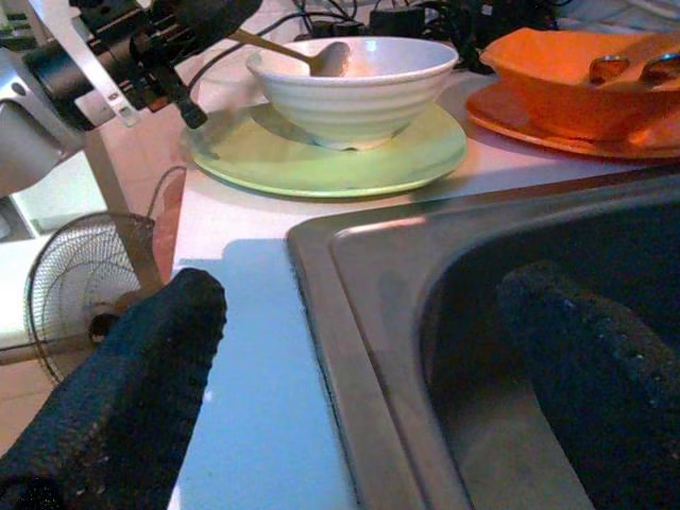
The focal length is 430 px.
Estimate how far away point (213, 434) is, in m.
0.149
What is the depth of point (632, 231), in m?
0.274
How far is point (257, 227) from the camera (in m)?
0.256
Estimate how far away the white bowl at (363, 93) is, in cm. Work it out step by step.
Physical span ≈ 12.0 cm
Edge pixels: (265, 93), (438, 93)
Span in pixels = 438 − 265 = 173 px
Depth = focal length × physical span ÷ span in pixels = 430 × 12.0 ÷ 173 = 29.8 cm
